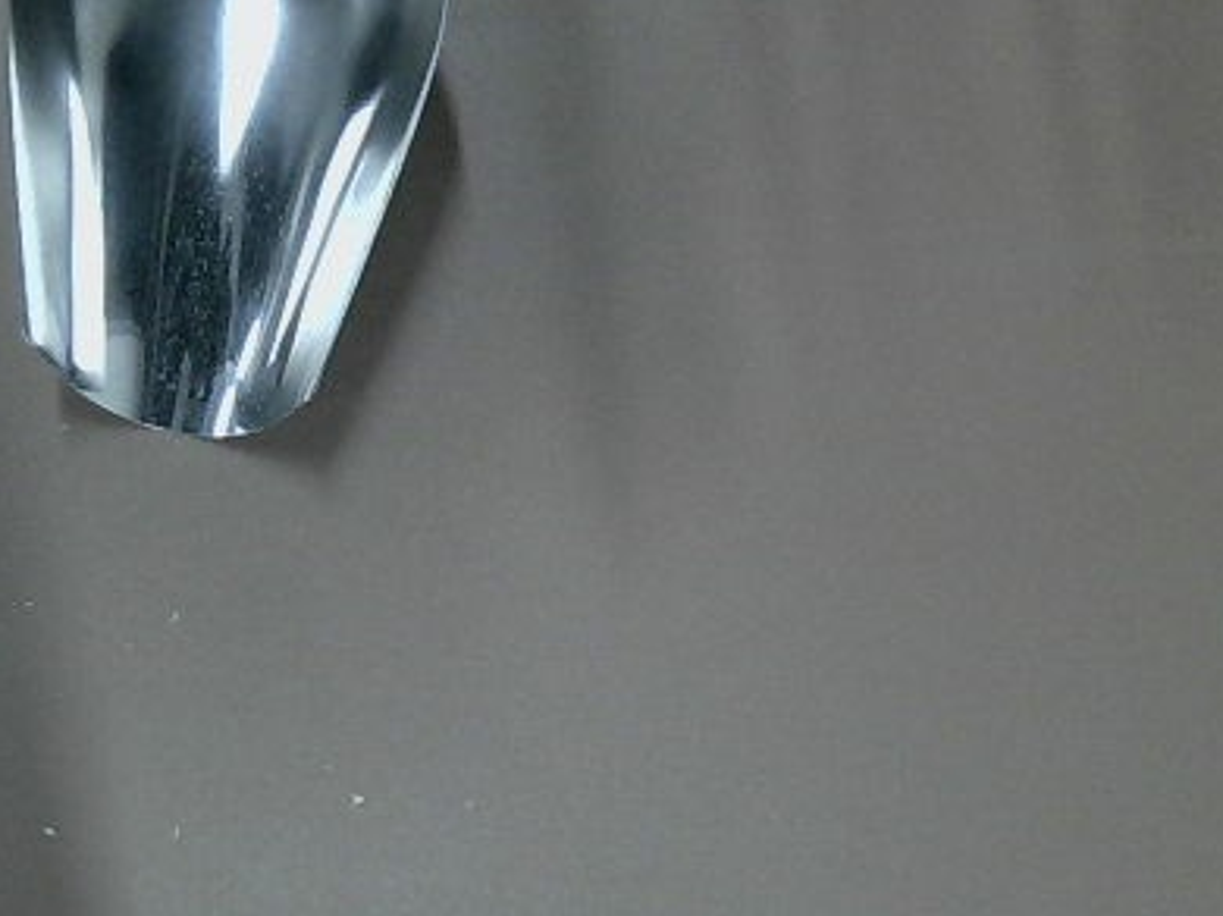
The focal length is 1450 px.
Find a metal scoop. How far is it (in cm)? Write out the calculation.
Position in the image: (227, 48)
Edge pixels: (17, 164), (399, 164)
Apparent size = 399 - 17 = 382 px
Real size ~ 8.6 cm
Depth = focal length * real size / apparent size = 1450 * 8.6 / 382 = 32.6 cm
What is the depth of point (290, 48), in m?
0.33
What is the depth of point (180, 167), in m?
0.33
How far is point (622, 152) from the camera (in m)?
0.36
